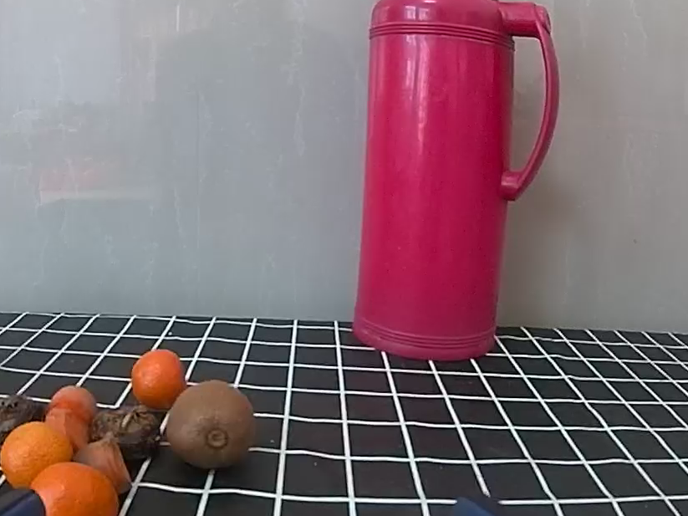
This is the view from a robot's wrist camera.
The brown kiwi near 208,431 is roughly 50mm across.
The distance from the camera to the tall red thermos jug is 490mm.
The distance between the lens and the brown kiwi near 208,431 is 339mm.
